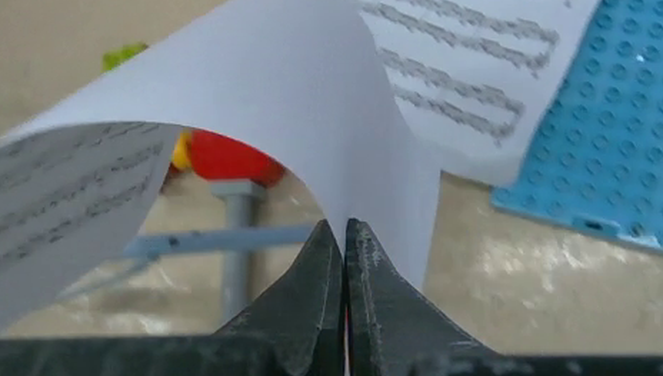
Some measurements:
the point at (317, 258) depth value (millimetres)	120
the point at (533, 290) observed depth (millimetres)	391
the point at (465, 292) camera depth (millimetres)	403
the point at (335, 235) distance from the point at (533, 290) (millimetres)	292
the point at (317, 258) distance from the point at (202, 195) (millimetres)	364
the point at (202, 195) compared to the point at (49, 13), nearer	point at (202, 195)
